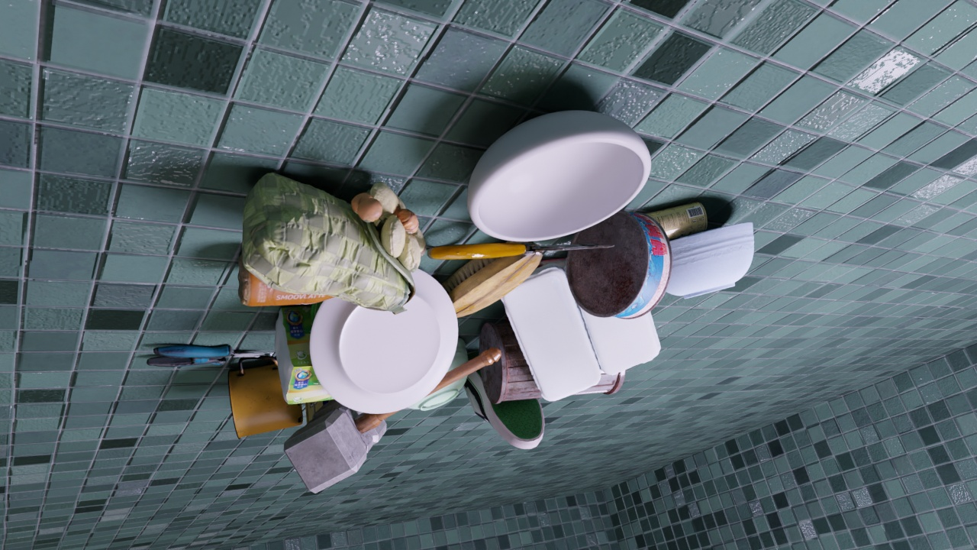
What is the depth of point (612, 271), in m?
0.813
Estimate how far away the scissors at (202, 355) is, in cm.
94.2
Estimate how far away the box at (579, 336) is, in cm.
96.0
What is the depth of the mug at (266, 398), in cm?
102.5
